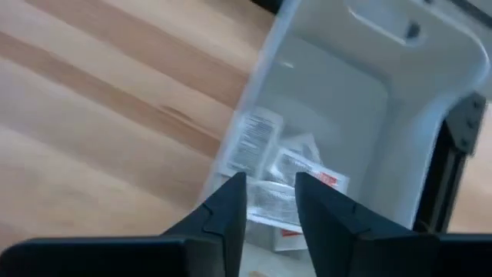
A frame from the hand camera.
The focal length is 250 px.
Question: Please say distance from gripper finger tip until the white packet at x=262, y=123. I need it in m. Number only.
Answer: 0.10

